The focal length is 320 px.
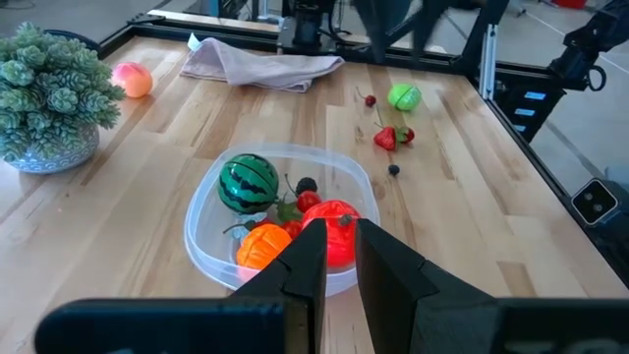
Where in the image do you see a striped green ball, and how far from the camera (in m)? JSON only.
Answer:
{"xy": [247, 182], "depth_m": 0.313}

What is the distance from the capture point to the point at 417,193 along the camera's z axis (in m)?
0.41

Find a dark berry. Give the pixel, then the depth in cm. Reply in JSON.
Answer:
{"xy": [394, 169], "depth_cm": 42.5}

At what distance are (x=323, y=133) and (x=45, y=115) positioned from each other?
32.7cm

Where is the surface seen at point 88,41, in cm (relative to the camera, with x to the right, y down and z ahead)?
(-41.2, -25.0, 56.9)

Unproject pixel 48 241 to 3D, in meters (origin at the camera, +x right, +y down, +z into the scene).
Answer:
(-0.253, 0.058, 0.296)

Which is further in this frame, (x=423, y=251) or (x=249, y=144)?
(x=249, y=144)

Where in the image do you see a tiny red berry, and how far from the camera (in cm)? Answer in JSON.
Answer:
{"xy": [371, 100], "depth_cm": 56.6}

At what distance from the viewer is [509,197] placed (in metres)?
0.42

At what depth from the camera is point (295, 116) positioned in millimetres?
515

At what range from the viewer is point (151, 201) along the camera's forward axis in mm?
348

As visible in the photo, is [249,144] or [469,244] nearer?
[469,244]

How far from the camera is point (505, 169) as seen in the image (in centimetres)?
46.6

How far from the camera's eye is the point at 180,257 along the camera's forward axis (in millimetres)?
300

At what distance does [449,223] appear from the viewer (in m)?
0.37

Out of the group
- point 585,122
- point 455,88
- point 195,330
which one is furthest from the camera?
point 585,122

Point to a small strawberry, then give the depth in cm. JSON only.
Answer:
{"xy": [384, 138], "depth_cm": 46.6}

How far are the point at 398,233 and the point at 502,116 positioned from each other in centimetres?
39.3

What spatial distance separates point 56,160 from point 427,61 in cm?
69.9

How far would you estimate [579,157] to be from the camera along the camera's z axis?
85.11 inches

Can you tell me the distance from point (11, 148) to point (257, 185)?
231 mm
